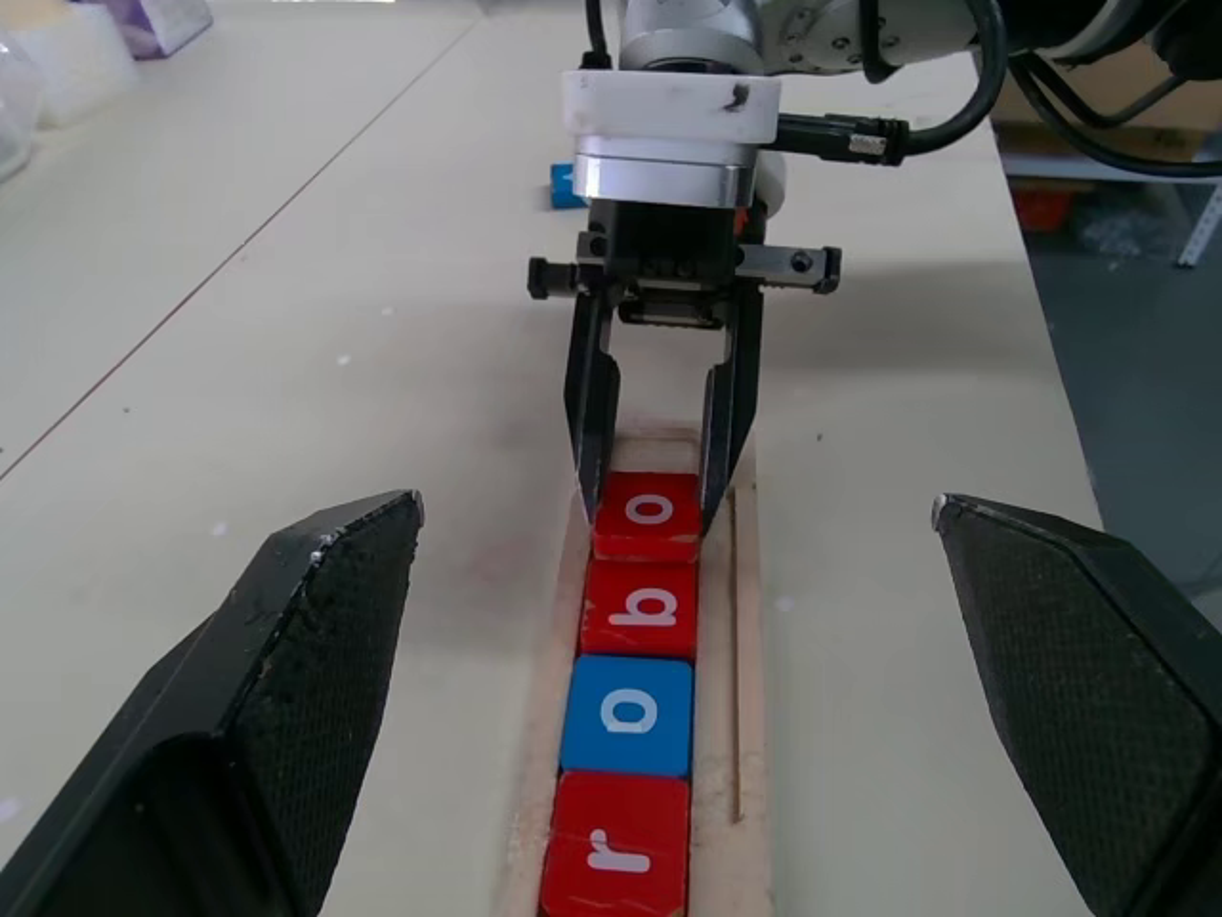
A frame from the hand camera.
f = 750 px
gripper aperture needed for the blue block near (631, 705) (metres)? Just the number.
0.031
